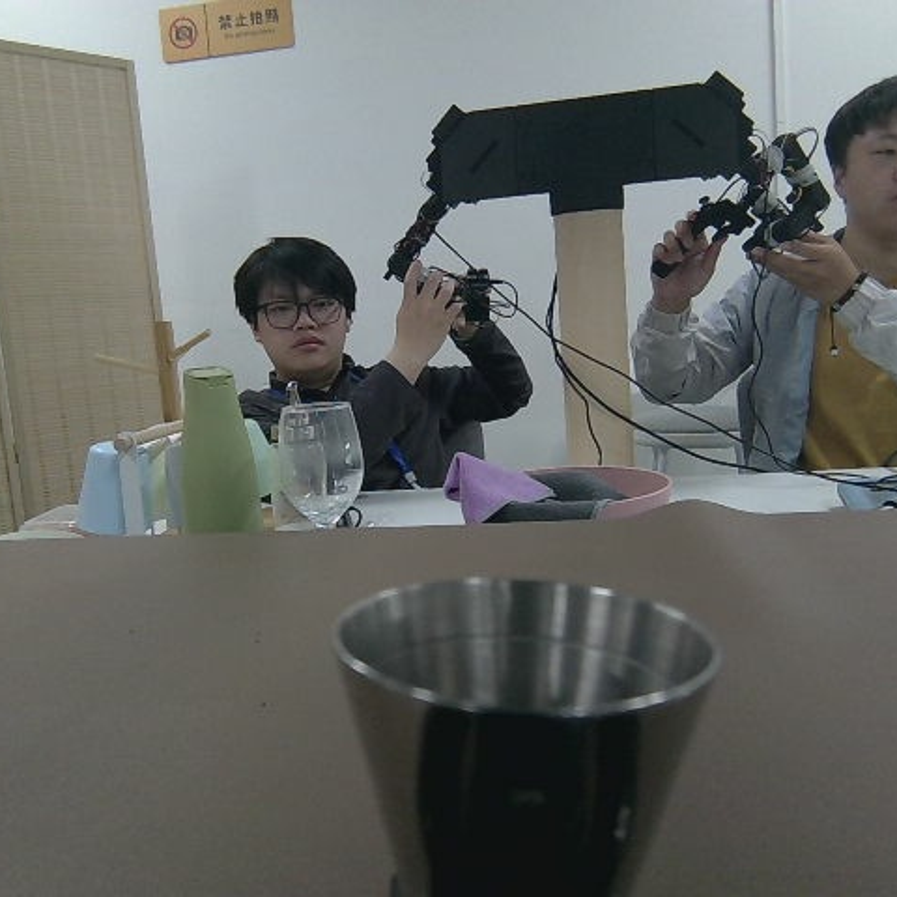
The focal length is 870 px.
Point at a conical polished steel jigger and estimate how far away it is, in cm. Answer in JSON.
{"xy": [484, 802], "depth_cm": 15.9}
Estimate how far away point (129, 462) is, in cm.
84.6
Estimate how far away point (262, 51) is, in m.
2.49
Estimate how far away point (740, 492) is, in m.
1.17
